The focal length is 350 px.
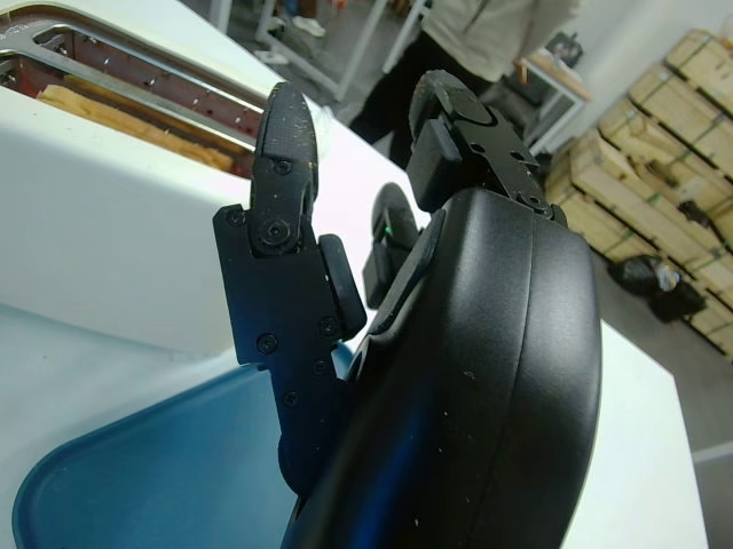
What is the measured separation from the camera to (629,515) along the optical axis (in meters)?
0.38

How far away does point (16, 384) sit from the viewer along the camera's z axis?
0.662ft

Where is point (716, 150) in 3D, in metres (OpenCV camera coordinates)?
(3.124, -1.044, 2.898)

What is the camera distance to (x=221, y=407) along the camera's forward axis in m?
0.25

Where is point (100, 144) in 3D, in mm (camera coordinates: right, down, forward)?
(-107, -53, 143)

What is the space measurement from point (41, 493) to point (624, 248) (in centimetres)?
396.8

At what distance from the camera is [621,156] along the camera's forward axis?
3.07m

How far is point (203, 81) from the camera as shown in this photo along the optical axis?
0.718 ft

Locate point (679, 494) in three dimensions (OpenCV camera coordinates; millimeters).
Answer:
(427, 297, 437)

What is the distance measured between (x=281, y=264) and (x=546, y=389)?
0.182ft

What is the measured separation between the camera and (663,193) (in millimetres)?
2936

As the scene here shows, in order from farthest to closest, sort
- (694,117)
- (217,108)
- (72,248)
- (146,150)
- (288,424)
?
(694,117) > (217,108) > (72,248) > (146,150) > (288,424)

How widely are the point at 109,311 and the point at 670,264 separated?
13.514 ft

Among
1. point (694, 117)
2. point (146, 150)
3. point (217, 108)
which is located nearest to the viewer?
point (146, 150)

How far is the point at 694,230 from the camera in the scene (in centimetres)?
290.6

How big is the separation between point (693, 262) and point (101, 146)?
4210mm

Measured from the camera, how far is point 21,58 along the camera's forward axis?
0.548 ft

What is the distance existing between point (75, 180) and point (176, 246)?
5.0 cm

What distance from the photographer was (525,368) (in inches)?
2.28

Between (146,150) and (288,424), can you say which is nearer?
(288,424)

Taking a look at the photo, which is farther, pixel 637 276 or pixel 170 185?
pixel 637 276

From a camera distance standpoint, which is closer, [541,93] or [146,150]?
[146,150]

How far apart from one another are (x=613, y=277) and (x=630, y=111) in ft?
4.86
